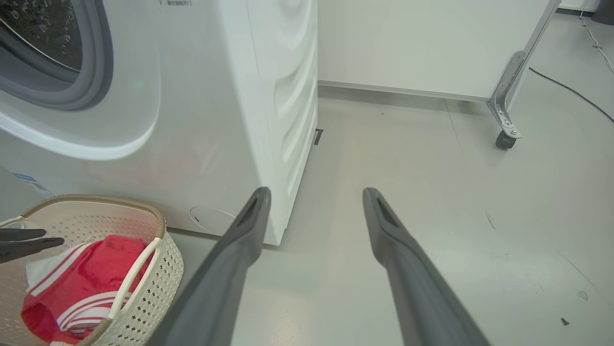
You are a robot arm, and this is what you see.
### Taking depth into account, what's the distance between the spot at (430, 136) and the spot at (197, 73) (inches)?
30 inches

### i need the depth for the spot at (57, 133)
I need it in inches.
15 inches

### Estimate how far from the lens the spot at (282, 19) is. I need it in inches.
13 inches

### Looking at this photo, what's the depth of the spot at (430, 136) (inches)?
31 inches

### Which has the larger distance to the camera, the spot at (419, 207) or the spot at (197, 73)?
the spot at (419, 207)

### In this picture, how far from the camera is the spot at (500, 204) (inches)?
23 inches

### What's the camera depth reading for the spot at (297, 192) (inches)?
24 inches

